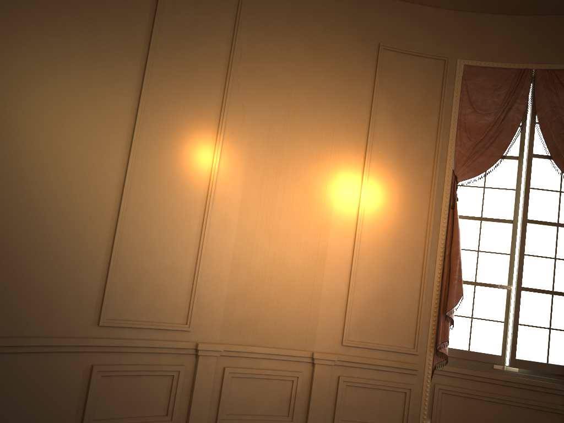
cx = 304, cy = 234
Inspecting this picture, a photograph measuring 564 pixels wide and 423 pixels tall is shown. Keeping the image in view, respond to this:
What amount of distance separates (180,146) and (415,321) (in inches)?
98.8

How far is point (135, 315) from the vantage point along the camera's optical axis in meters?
3.51

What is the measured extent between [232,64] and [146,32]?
723 mm

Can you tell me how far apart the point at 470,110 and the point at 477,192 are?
77cm

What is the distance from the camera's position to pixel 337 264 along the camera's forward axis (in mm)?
4334

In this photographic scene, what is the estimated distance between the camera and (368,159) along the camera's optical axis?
447cm

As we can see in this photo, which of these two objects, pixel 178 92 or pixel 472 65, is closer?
pixel 178 92

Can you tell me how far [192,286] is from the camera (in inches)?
149

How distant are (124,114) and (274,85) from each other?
135 cm

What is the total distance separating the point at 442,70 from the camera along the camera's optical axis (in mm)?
4653

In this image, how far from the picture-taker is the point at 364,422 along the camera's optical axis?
4254mm

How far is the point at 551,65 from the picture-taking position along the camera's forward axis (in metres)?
4.52

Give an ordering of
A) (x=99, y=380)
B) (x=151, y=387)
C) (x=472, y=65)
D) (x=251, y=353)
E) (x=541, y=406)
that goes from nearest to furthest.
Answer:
(x=99, y=380)
(x=151, y=387)
(x=251, y=353)
(x=541, y=406)
(x=472, y=65)

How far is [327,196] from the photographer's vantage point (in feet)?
14.3

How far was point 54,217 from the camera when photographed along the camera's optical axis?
308cm

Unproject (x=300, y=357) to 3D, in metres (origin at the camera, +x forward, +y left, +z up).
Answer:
(4.15, 0.03, -1.05)

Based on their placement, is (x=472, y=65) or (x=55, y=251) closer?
(x=55, y=251)

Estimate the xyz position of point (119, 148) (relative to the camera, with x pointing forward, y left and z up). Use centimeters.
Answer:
(341, 129, 59)

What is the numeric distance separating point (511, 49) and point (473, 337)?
2743 mm

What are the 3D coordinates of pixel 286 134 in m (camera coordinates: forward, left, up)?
(4.25, 0.16, 0.87)

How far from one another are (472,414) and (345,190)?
2.34 m

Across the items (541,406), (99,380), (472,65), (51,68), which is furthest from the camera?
(472,65)

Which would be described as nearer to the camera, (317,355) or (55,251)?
(55,251)
